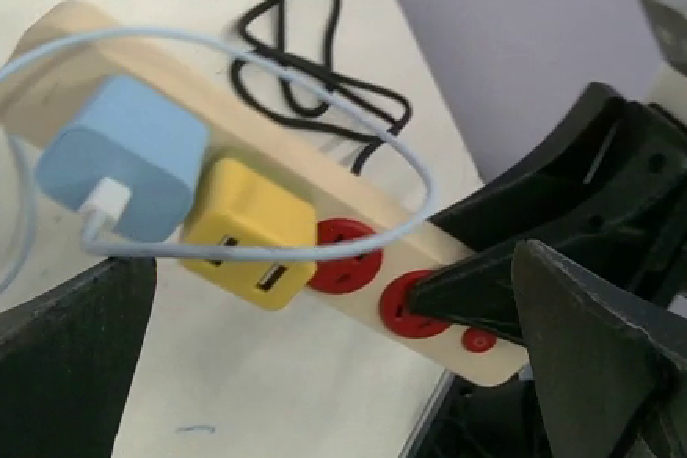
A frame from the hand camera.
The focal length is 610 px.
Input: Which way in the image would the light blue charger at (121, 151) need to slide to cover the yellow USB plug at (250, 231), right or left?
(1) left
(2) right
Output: (2)
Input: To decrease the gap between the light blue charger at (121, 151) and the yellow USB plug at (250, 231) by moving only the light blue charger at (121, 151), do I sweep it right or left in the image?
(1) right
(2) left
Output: (1)
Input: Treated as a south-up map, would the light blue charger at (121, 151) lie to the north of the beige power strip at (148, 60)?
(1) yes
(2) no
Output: (1)
